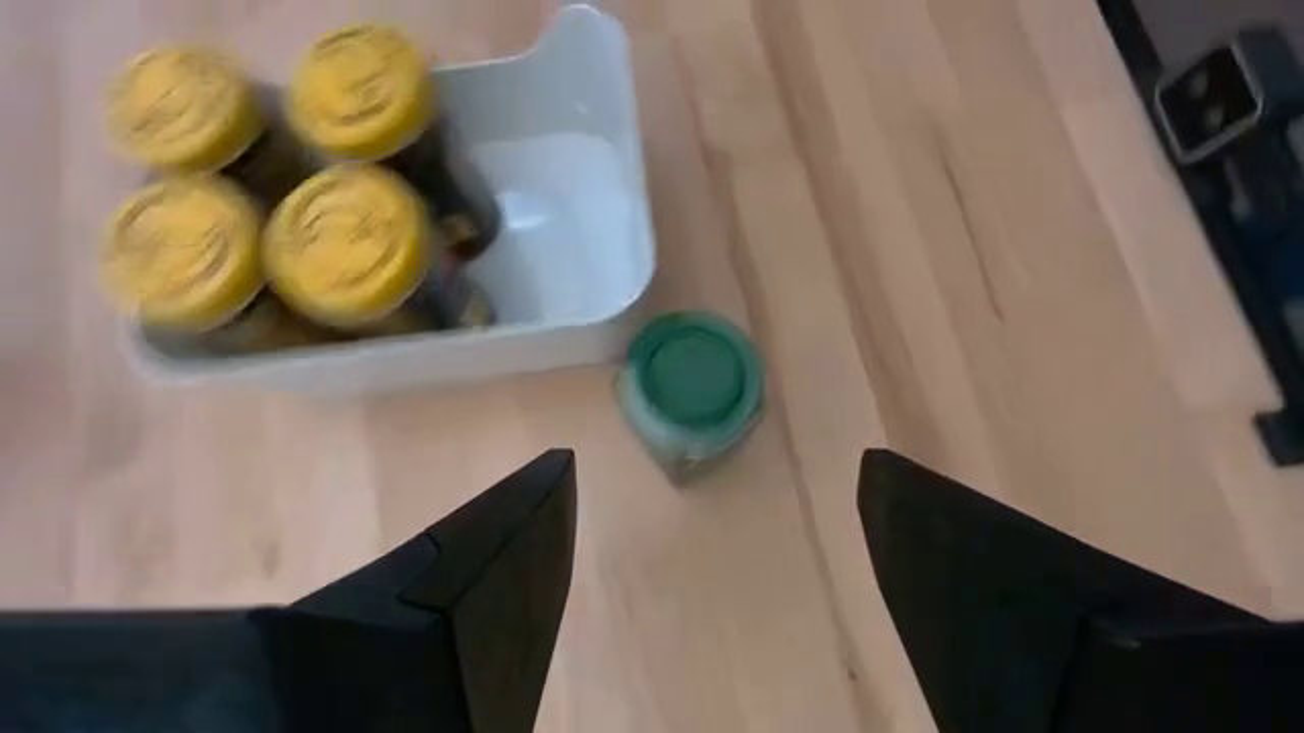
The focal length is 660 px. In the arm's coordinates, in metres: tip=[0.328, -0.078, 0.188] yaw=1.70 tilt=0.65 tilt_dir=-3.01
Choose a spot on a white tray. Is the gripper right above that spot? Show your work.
White tray: at (540, 104)
Where the gripper would land: (683, 546)
Error right in the image ≈ -0.067 m
Error up in the image ≈ 0.205 m
Image right, in the arm's axes = (cos(yaw), sin(yaw)) = (cos(1.70), sin(1.70)) = (-0.129, 0.992)
Image up, in the arm's axes = (-sin(yaw), cos(yaw)) = (-0.992, -0.129)
Move = error right · image right + error up · image up = -0.067 · (-0.129, 0.992) + 0.205 · (-0.992, -0.129) = (-0.195, -0.093) m
Goal = tip + move = (0.328, -0.078) + (-0.195, -0.093) = (0.133, -0.171) m
Length of the move = √((-0.195)² + (-0.093)²) = 0.216 m
Lined up (within 0.02 m)? 0.216 ≥ 0.02, so no
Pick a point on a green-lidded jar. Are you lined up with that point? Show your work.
Green-lidded jar: at (689, 383)
Where the gripper would land: (683, 546)
Error right in the image ≈ -0.001 m
Error up in the image ≈ 0.042 m
Image right, in the arm's axes = (cos(yaw), sin(yaw)) = (cos(1.70), sin(1.70)) = (-0.129, 0.992)
Image up, in the arm's axes = (-sin(yaw), cos(yaw)) = (-0.992, -0.129)
Move = error right · image right + error up · image up = -0.001 · (-0.129, 0.992) + 0.042 · (-0.992, -0.129) = (-0.042, -0.006) m
Goal = tip + move = (0.328, -0.078) + (-0.042, -0.006) = (0.286, -0.084) m
Length of the move = √((-0.042)² + (-0.006)²) = 0.042 m
Lined up (within 0.02 m)? 0.042 ≥ 0.02, so no
